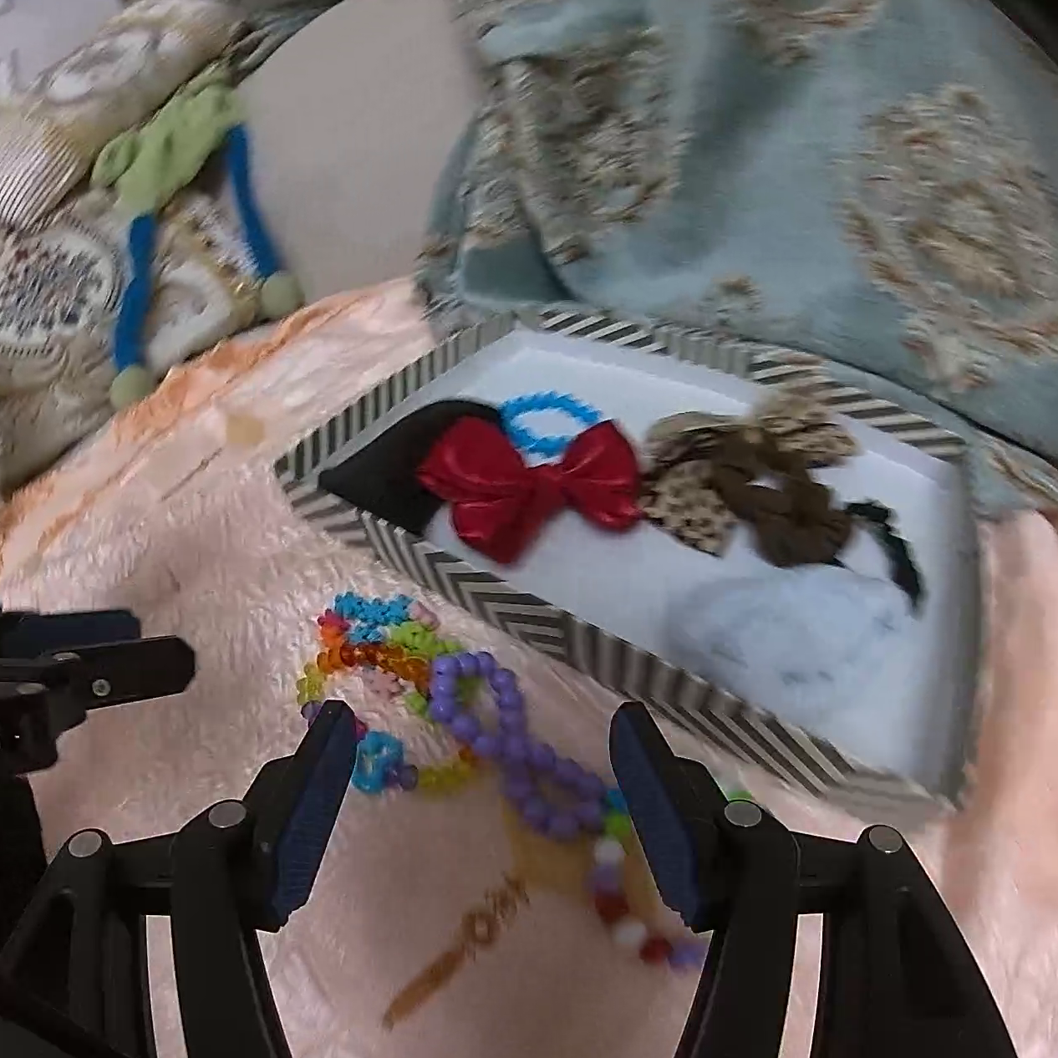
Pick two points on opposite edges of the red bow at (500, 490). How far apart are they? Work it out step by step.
Actual span ≈ 9.8 cm
Edge pixels: (427, 488), (635, 494)
Span in pixels = sqrt((635 - 427)^2 + (494 - 488)^2) = 208 px
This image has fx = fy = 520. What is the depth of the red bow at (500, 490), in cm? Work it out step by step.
Depth = focal length * actual span / span in pixels = 520 * 9.8 / 208 = 24.5 cm
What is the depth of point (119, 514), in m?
0.324
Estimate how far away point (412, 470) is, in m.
0.236
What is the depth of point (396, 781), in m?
0.167
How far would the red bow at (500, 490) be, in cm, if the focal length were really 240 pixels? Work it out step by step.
Depth = focal length * actual span / span in pixels = 240 * 9.8 / 208 = 11.3 cm
